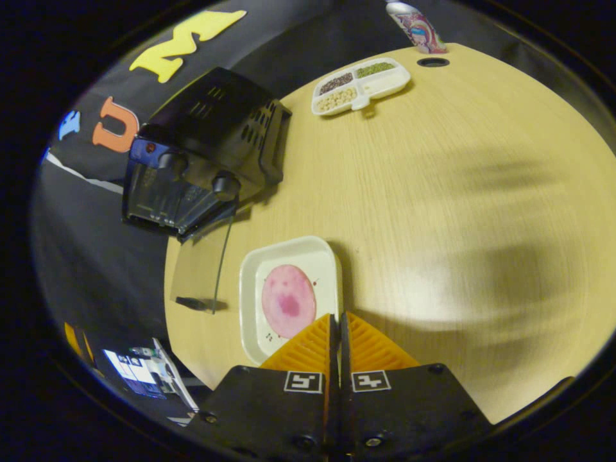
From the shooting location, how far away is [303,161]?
25.6cm

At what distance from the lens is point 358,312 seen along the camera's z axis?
15.0 centimetres

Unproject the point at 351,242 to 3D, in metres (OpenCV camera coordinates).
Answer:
(0.038, 0.012, 0.174)

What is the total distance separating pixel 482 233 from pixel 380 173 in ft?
0.358

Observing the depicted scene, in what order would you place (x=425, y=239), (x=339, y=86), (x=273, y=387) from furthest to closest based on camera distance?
(x=339, y=86) → (x=425, y=239) → (x=273, y=387)

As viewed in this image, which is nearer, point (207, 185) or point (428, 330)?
point (428, 330)

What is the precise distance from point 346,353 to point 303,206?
17.6 centimetres

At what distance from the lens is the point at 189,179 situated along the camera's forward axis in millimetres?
210

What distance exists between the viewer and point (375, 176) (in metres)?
0.179

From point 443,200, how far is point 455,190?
1.5cm

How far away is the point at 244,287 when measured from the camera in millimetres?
225

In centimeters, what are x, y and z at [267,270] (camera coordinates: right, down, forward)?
(-4.6, 4.9, 22.4)

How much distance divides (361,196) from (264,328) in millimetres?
190

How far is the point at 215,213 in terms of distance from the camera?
0.322 meters

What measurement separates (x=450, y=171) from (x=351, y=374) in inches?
6.74

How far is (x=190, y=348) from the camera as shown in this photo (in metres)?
0.387

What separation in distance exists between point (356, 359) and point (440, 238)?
0.353 ft

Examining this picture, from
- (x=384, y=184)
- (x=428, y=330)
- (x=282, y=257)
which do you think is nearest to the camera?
(x=428, y=330)

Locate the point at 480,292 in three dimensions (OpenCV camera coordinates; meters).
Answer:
(0.112, 0.046, 0.094)

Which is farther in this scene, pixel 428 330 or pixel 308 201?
pixel 308 201

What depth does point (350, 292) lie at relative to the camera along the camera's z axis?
0.525 feet

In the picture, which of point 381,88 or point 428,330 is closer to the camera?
point 428,330

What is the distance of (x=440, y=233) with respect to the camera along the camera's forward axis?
126mm
